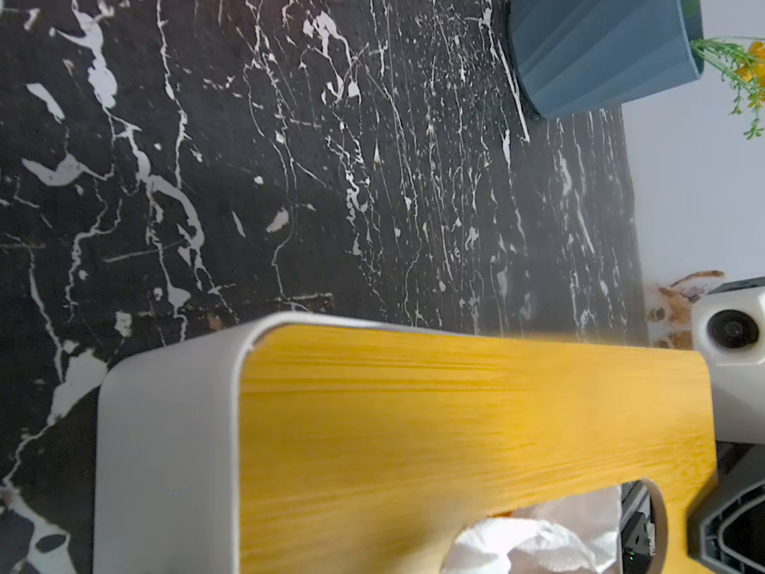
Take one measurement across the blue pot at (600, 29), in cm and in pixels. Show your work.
Actual size ≈ 16.1 cm
Opposite edges: (511, 40), (700, 18)
Size in pixels = √((700 − 511)² + (40 − 18)²) = 190 px
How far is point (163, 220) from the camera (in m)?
0.161
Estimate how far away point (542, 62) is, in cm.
36.5
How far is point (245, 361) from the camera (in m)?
0.084
